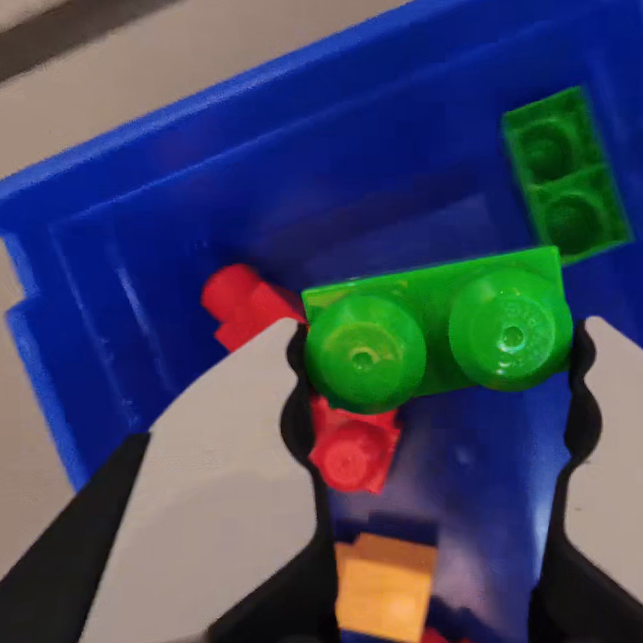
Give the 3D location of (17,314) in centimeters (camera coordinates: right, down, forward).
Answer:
(-8.5, -0.1, 18.7)

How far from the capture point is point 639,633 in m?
0.054

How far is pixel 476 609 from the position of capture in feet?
0.789

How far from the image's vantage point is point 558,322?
10.6cm

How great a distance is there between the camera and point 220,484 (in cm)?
8.4

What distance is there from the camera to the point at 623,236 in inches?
7.63

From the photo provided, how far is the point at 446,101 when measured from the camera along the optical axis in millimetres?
196

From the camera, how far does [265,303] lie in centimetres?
23.8

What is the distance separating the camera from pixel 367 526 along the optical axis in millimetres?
256

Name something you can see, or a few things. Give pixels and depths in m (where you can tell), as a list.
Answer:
- orange block [381, 591]: 0.222 m
- green two-stud block [434, 334]
- red block [246, 303]: 0.241 m
